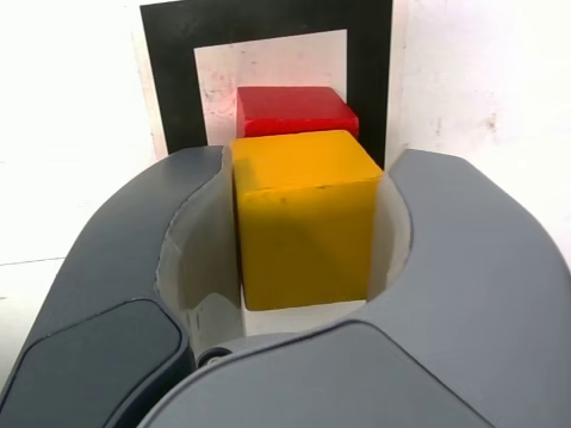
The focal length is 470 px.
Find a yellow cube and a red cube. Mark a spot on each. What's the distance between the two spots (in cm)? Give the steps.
Yellow cube: at (305, 218), depth ≈ 12.0 cm
Red cube: at (296, 109), depth ≈ 17.1 cm
Offset across the image ≈ 3.8 cm
Depth offset = 17.1 - 12.0 = 5.1 cm
Straight-line distance = √(offset across the image² + depth offset²) = √(3.8² + 5.1²) = 6.4 cm
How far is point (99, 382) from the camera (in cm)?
6.4
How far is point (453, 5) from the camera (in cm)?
18.2
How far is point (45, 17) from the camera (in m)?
0.176
